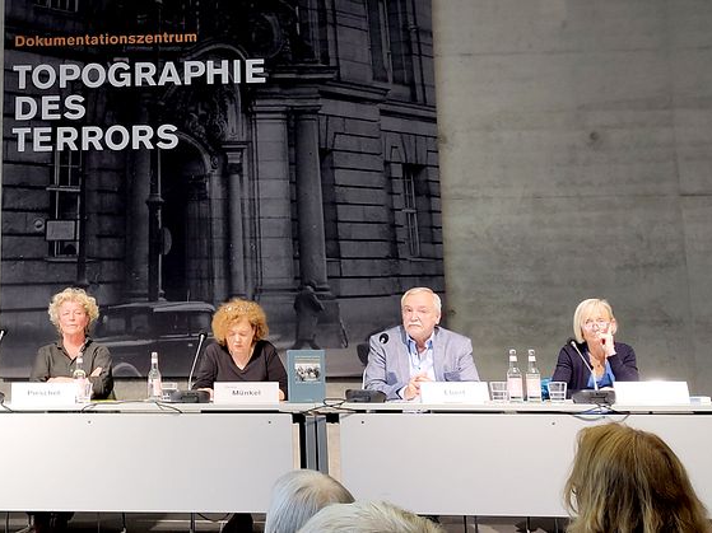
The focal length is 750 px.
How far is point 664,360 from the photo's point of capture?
431cm

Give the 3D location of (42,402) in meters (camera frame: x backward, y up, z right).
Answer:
(-2.73, -0.50, -1.15)

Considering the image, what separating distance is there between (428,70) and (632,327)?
191 centimetres

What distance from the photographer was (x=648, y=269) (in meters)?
4.36

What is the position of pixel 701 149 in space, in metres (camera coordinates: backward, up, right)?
(-4.43, 0.68, 2.01)

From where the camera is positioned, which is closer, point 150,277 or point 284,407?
point 284,407

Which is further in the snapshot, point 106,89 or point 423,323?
point 106,89

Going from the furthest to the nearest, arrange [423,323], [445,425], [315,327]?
[315,327]
[423,323]
[445,425]

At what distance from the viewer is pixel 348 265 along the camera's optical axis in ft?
14.0

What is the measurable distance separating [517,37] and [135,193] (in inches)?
96.7

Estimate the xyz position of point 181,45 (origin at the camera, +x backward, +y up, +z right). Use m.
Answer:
(-4.42, 1.31, -1.03)

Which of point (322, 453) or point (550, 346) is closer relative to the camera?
point (322, 453)

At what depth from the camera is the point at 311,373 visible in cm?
282

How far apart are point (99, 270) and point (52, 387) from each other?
62.7 inches

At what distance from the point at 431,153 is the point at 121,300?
1980 millimetres

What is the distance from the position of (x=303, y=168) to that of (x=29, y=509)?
7.77 ft

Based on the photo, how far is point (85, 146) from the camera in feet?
14.2

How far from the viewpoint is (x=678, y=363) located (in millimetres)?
4320

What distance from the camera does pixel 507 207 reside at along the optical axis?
14.5 feet

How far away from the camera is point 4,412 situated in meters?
2.70

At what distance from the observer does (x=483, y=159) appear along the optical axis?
4.46 m

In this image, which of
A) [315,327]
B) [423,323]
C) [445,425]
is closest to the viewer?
[445,425]

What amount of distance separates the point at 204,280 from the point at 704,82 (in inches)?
124
